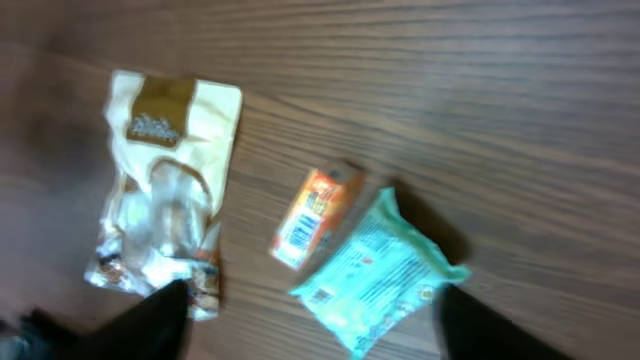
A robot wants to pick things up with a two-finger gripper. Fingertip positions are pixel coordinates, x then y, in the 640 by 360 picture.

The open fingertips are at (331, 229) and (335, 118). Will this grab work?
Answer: No

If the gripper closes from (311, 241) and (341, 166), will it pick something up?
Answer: No

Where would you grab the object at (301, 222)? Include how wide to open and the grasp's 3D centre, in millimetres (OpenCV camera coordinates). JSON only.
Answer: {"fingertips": [[296, 191], [350, 228]], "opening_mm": 48, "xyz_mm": [4, 23, 239]}

